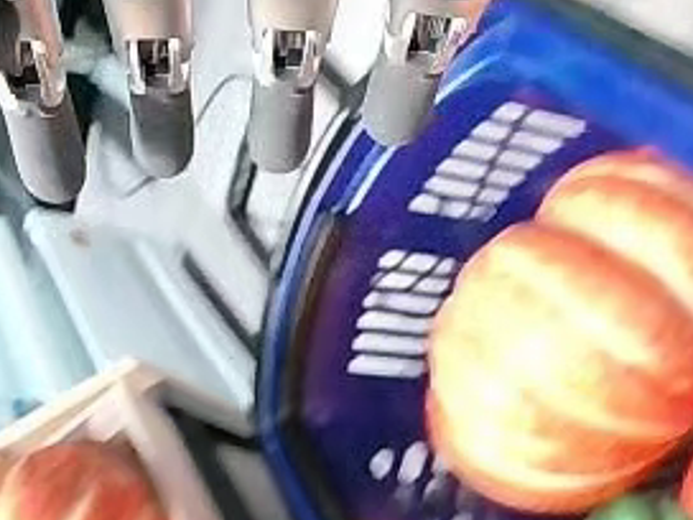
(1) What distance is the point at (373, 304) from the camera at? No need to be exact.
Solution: It's 55cm away.
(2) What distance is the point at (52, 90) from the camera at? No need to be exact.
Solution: It's 15cm away.
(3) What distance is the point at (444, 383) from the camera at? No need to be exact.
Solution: It's 47cm away.
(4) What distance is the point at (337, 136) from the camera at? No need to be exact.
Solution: It's 51cm away.
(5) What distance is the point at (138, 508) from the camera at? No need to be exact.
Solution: It's 42cm away.
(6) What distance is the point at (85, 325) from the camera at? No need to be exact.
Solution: It's 107cm away.
